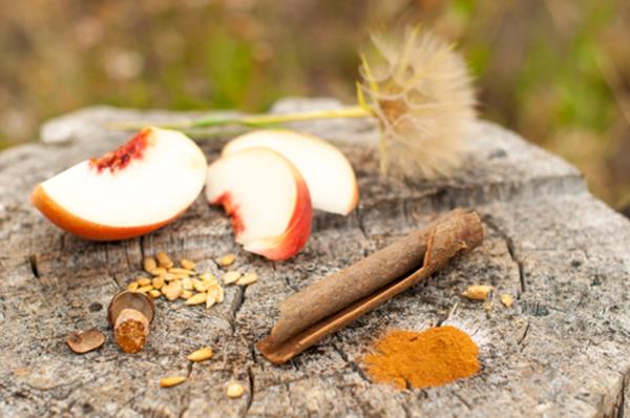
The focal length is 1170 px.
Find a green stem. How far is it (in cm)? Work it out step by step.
Position in the image: (259, 119)
Opposite edges: (112, 127), (371, 112)
Span in the image = √((371 - 112)² + (127 - 112)²) = 259 px
True span ≈ 11.1 cm
Distance = focal length × true span / span in the image = 1170 × 11.1 / 259 = 50.1 cm
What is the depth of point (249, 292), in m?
0.42
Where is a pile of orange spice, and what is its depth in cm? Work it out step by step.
Position in the image: (422, 357)
Opposite edges: (363, 362), (478, 353)
Span in the image = √((478 - 363)² + (362 - 353)²) = 115 px
True span ≈ 3.7 cm
Distance = focal length × true span / span in the image = 1170 × 3.7 / 115 = 37.6 cm
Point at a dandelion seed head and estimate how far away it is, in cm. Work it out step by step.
Position in the image: (418, 103)
Opposite edges: (404, 29), (434, 176)
Span in the image = √((434 - 404)² + (176 - 29)²) = 150 px
True span ≈ 6.3 cm
Distance = focal length × true span / span in the image = 1170 × 6.3 / 150 = 49.1 cm
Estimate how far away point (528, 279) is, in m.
0.42
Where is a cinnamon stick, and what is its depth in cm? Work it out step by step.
Position in the image: (369, 285)
Opposite edges: (259, 348), (478, 217)
Span in the image = √((478 - 259)² + (348 - 217)²) = 255 px
True span ≈ 8.8 cm
Distance = focal length × true span / span in the image = 1170 × 8.8 / 255 = 40.4 cm
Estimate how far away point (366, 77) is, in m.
0.49
